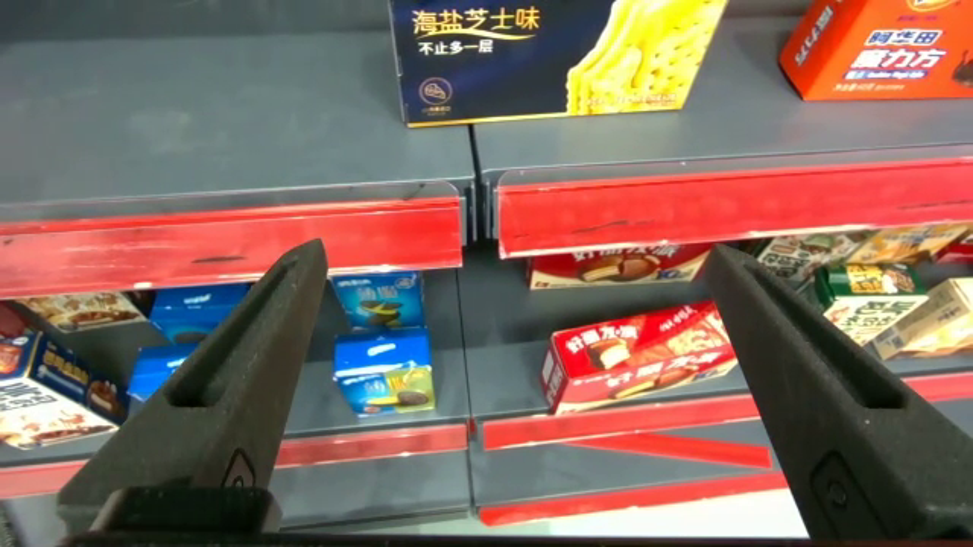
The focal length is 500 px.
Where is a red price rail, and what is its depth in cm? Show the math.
Position in the image: (228, 242)
Endpoints: (227, 209), (232, 281)
Apparent size = √((232 − 227)² + (281 − 209)²) = 72 px
Real size ≈ 3.9 cm
Depth = focal length × real size ÷ apparent size = 500 × 3.9 ÷ 72 = 27.1 cm
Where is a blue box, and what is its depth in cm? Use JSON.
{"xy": [549, 61], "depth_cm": 24.4}
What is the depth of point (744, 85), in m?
0.293
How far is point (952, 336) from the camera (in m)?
0.585
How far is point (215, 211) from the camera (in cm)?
24.3
